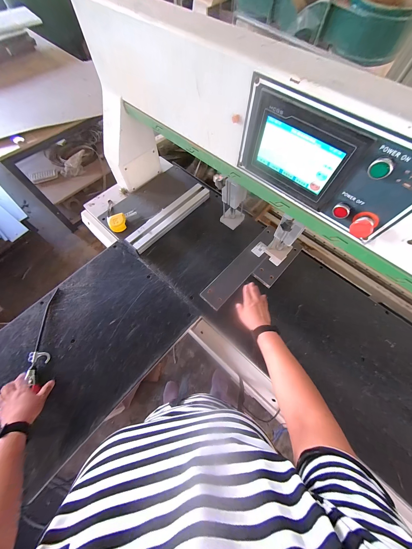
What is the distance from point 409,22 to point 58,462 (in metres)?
2.617

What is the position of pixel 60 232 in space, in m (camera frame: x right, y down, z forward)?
(-1.189, -0.341, 1.571)

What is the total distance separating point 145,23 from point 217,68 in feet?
0.700

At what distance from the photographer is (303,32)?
1.360m

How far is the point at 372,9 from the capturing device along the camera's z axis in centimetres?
118.9

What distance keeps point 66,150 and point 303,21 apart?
206.8cm

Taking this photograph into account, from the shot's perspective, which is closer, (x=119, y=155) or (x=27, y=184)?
(x=119, y=155)

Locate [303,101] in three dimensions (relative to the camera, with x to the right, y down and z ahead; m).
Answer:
(0.151, -0.269, 0.298)

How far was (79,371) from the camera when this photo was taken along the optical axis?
0.583 meters

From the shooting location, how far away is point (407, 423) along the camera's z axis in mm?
544

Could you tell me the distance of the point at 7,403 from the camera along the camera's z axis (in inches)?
18.11

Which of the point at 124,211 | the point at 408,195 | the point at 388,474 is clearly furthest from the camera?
the point at 124,211

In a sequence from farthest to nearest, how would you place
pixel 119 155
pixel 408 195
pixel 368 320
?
pixel 119 155, pixel 368 320, pixel 408 195

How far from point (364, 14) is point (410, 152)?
189.4 centimetres

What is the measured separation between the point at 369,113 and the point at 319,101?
71mm

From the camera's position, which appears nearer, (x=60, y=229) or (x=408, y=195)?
(x=408, y=195)

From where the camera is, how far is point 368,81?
29.6cm

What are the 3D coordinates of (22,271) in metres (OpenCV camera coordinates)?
(-1.316, -0.019, 1.374)

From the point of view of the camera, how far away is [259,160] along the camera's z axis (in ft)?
1.393

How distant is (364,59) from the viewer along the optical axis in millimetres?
1364

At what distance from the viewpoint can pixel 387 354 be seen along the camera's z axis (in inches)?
24.52

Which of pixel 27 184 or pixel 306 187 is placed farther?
pixel 27 184

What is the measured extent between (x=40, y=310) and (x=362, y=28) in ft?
7.971
